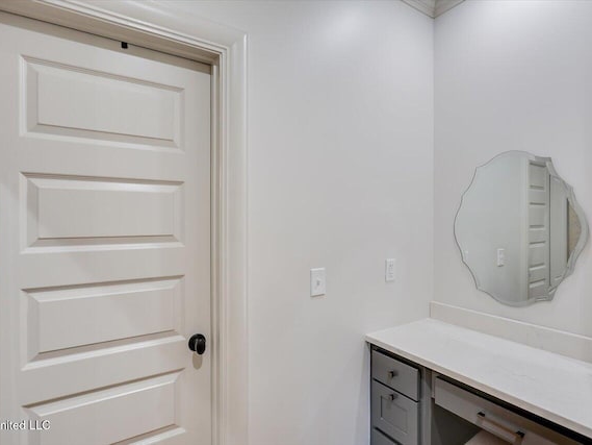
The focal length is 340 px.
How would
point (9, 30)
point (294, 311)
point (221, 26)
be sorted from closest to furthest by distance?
point (9, 30)
point (221, 26)
point (294, 311)

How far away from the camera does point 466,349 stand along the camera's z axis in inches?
61.1

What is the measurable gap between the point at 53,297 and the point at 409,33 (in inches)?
81.3

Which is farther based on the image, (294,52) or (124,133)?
(294,52)

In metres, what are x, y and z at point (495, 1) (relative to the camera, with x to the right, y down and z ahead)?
(1.01, -1.12, 1.72)

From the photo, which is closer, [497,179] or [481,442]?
[481,442]

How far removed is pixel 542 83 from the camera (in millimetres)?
1550

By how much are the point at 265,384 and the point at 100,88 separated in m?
1.27

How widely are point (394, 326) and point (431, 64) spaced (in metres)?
1.52

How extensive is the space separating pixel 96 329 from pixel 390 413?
134 cm

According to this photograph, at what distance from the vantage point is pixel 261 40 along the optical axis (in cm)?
136

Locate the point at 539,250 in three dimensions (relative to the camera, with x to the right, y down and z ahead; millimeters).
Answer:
(1135, 131, 1586)

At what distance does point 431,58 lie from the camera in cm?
200

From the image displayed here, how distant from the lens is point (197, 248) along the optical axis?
1.32 metres

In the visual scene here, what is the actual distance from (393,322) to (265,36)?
1515mm

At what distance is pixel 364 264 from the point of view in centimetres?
171

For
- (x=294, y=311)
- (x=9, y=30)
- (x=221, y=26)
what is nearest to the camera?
(x=9, y=30)

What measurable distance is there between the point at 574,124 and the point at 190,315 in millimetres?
1787

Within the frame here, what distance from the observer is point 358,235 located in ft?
5.54

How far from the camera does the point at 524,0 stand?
161cm

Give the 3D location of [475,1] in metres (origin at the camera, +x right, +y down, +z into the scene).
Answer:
(0.95, -1.17, 1.80)

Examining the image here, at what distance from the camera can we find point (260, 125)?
1.36 meters

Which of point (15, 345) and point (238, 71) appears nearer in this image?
point (15, 345)
